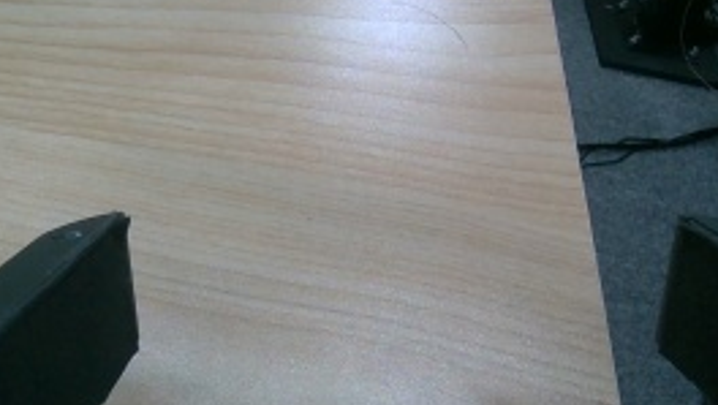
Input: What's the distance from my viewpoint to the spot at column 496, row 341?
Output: The depth is 12.3 centimeters.
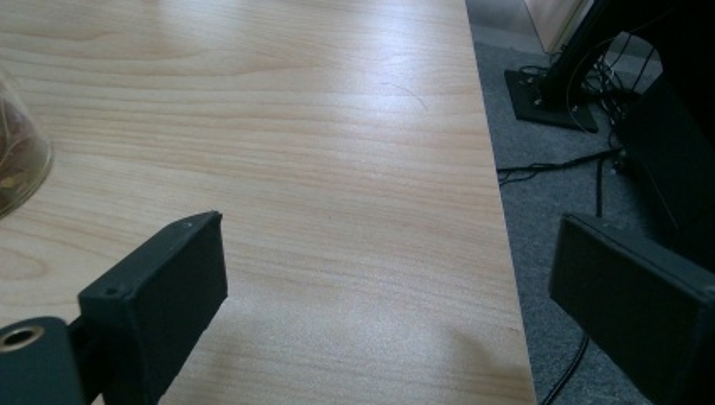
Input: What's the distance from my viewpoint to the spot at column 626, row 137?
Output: The depth is 115.2 centimeters.
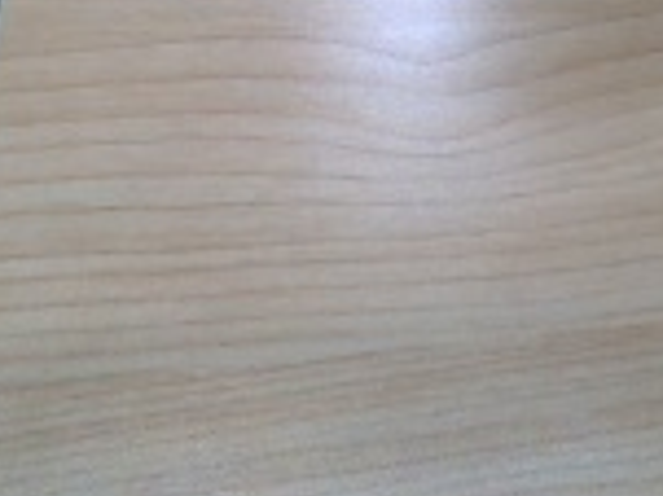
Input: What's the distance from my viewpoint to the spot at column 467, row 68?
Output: The depth is 20.2 centimeters.
